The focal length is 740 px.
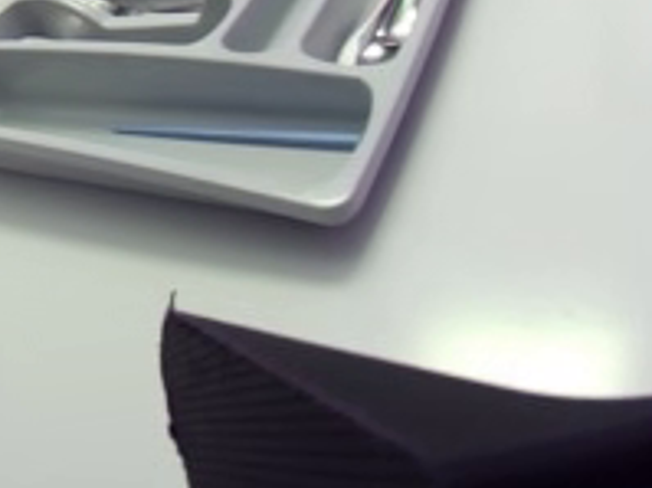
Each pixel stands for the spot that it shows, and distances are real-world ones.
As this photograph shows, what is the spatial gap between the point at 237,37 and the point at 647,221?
25.6 cm

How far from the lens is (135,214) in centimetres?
40.9

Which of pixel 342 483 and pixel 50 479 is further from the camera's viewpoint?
pixel 50 479

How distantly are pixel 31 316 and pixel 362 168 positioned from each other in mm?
192

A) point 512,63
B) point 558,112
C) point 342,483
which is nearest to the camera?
point 342,483

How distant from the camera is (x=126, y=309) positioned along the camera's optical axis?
0.36 metres

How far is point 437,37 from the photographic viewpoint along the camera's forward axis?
1.412ft

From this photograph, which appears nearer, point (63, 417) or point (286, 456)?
point (286, 456)

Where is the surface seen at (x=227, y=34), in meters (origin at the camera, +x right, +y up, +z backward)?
(-0.054, 0.121, -0.420)

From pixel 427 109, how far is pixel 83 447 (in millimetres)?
240

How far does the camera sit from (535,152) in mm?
354

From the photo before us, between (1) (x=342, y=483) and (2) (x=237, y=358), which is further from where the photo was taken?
(2) (x=237, y=358)

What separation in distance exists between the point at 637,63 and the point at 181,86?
26.7 cm

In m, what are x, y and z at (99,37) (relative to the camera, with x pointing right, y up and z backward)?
(-0.167, 0.156, -0.527)

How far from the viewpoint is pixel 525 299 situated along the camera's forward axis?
0.31 meters

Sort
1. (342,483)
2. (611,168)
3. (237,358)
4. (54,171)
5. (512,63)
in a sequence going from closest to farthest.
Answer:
(342,483)
(237,358)
(611,168)
(512,63)
(54,171)

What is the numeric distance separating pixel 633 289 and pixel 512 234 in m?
0.06

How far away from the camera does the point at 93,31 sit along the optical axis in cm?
52.4

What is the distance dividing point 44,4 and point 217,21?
166mm

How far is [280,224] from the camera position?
0.37 m

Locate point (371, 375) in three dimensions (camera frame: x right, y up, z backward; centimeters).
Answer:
(0.5, -1.3, -7.4)

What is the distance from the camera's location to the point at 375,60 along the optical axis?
414 millimetres

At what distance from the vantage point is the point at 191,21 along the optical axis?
48.1 cm
